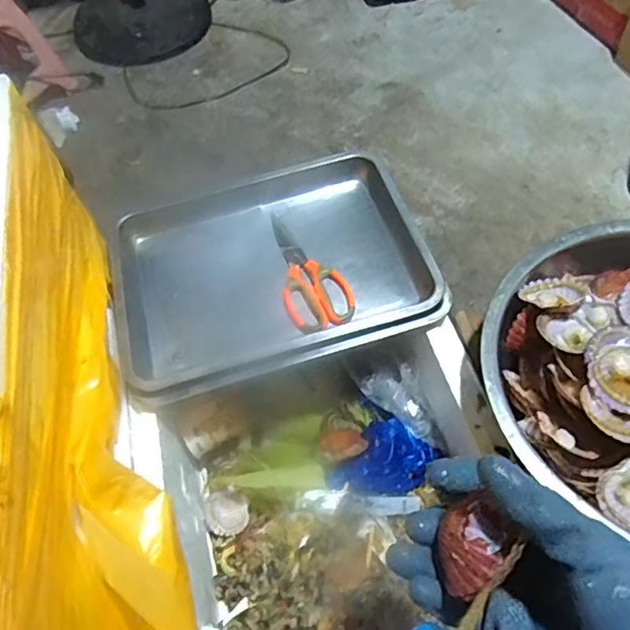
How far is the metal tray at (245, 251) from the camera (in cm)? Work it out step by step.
Edge pixels: (116, 328), (422, 238)
True span ≈ 40.9 cm
Span in the image = √((422 - 116)² + (328 - 238)²) = 319 px
Focal length ≈ 580 px
Distance = focal length × true span / span in the image = 580 × 40.9 / 319 = 74.4 cm
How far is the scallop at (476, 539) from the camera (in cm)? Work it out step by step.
Edge pixels: (438, 572), (510, 522)
True span ≈ 4.9 cm
Span in the image = √((510 - 438)² + (572 - 522)²) = 88 px
Distance = focal length × true span / span in the image = 580 × 4.9 / 88 = 32.3 cm
